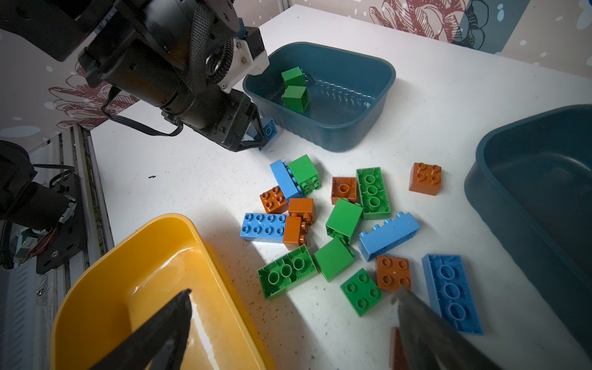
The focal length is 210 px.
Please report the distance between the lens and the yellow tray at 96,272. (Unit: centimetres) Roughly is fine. I'd estimate 24 centimeters.
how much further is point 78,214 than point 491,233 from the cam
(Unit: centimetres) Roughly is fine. Just about 13 centimeters.
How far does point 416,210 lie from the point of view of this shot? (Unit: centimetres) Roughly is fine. About 27 centimeters.
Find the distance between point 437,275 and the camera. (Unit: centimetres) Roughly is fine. Close to 21 centimeters.
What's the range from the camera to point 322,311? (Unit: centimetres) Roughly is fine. I'd estimate 23 centimeters.
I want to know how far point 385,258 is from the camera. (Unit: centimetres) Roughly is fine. The depth is 22 centimeters.
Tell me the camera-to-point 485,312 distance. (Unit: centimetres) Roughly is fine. Looks like 20 centimeters.
